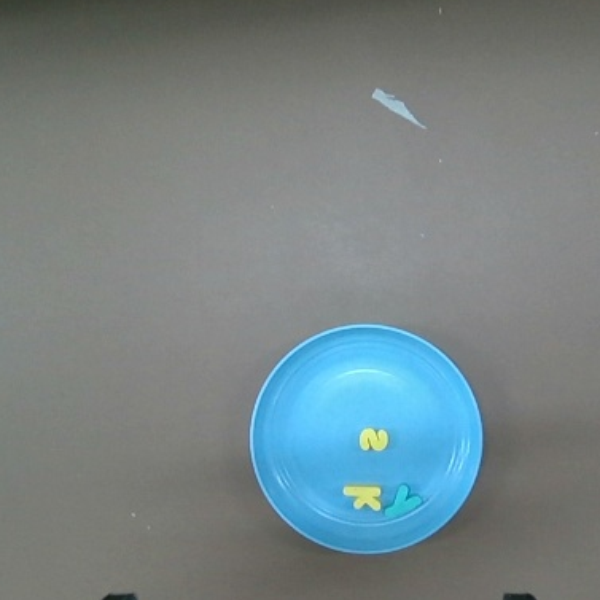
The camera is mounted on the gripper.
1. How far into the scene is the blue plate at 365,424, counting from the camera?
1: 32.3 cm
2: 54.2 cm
2
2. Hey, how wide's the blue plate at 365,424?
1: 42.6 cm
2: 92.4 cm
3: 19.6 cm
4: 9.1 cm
3
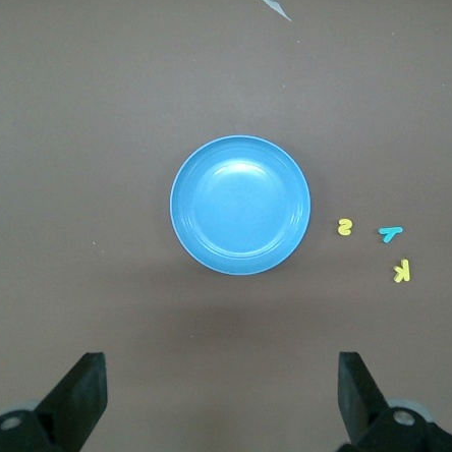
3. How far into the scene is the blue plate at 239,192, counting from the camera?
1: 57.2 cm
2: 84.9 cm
1
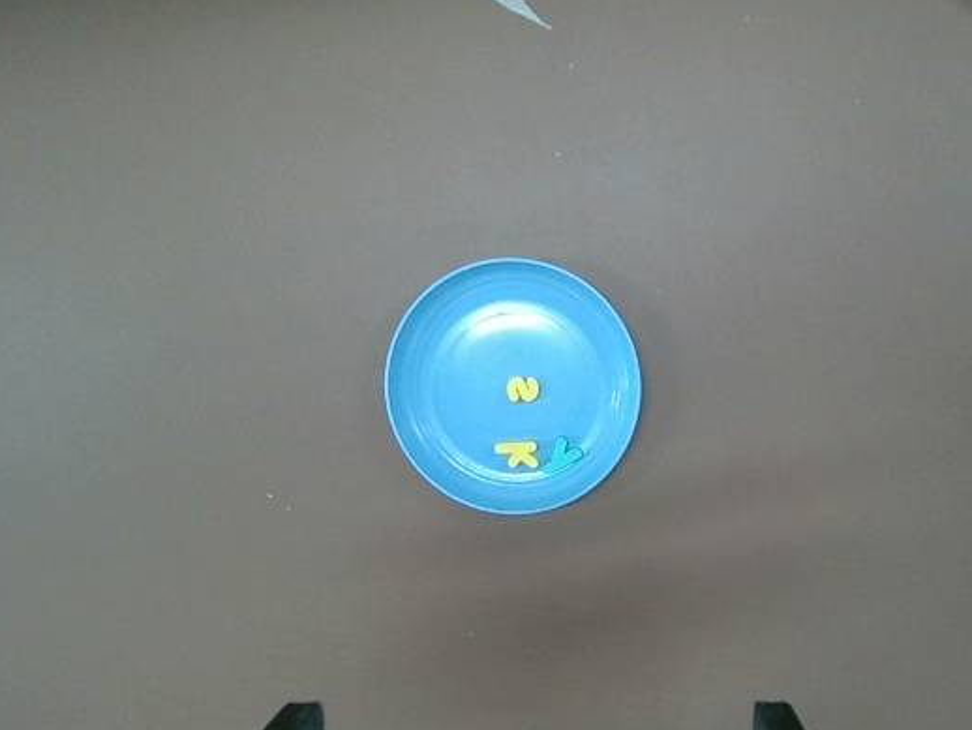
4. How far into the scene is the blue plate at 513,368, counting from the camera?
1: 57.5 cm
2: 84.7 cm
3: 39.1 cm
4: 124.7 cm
1
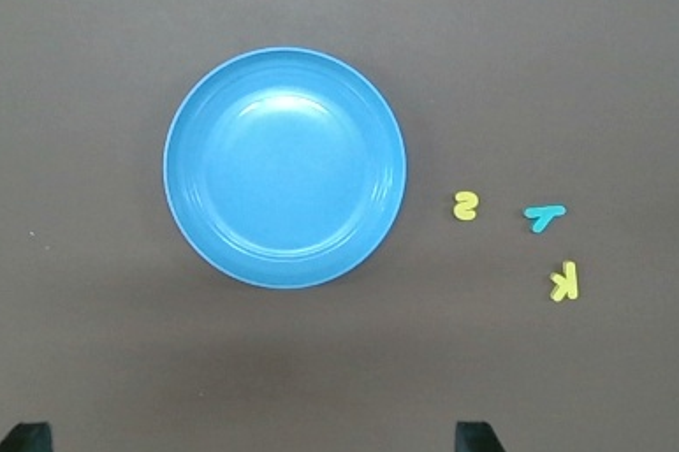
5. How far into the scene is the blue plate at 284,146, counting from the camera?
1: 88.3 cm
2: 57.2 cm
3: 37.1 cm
2
